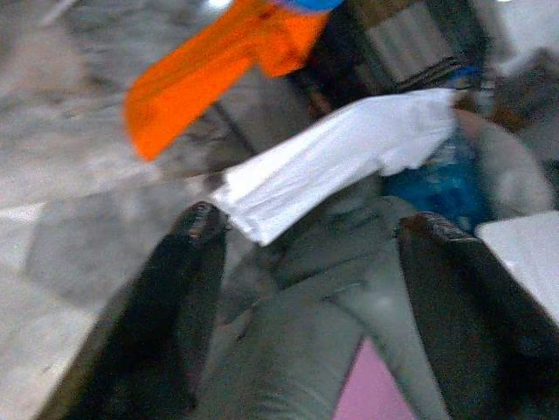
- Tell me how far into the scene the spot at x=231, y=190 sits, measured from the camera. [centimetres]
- Estimated at 85.1cm.
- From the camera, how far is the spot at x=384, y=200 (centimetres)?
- The depth is 96.0cm.
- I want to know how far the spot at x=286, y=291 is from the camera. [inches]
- The camera is 35.6in from the spot at x=286, y=291.
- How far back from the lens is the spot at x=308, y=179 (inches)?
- Depth: 34.1in.
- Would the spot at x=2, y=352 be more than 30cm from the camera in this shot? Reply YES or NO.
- YES.
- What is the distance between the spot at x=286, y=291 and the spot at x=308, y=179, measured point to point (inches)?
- Estimated: 11.4in.
